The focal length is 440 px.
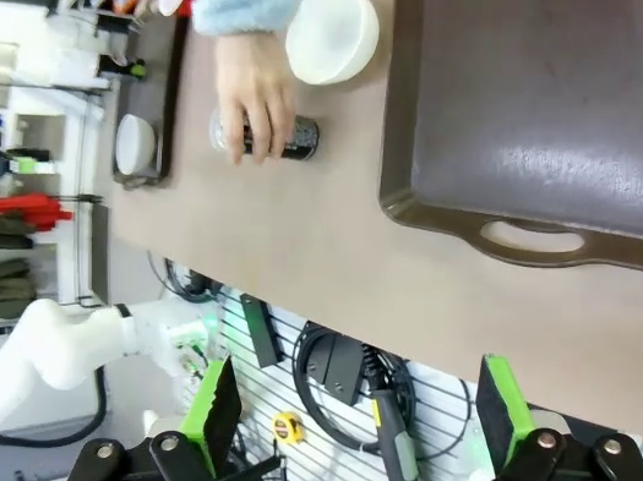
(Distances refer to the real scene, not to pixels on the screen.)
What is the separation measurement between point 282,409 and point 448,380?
0.375 meters

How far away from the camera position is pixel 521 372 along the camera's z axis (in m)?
0.334

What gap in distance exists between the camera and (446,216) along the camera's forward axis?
14.53 inches

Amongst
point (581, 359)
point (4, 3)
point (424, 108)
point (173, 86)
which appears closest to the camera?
point (581, 359)

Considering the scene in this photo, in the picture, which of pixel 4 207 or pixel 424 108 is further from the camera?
pixel 4 207

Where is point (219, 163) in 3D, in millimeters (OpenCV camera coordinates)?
(-151, -114, 641)

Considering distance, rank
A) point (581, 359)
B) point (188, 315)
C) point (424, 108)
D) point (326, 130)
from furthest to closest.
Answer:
point (188, 315) → point (326, 130) → point (424, 108) → point (581, 359)

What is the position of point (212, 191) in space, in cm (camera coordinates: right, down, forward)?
(-16.6, -7.4, 65.9)

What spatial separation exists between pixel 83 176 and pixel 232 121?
3.577 meters

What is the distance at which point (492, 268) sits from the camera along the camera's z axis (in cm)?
35.1

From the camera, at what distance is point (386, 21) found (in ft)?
1.356

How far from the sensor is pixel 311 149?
48.7 cm

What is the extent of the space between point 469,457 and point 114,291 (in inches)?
141.12

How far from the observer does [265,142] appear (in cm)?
42.1

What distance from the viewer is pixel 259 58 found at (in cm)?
39.4

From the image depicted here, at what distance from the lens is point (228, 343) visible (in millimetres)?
910

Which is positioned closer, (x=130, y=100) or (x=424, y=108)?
(x=424, y=108)

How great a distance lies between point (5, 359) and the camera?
71.2 cm

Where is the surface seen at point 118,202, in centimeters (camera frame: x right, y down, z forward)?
(-48.2, -8.9, 97.7)

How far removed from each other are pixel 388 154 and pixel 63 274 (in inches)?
151.98

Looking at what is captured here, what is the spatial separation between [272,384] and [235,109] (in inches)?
22.56

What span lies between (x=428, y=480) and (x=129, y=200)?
0.803 m

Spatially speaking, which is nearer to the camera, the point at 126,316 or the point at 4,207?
the point at 126,316
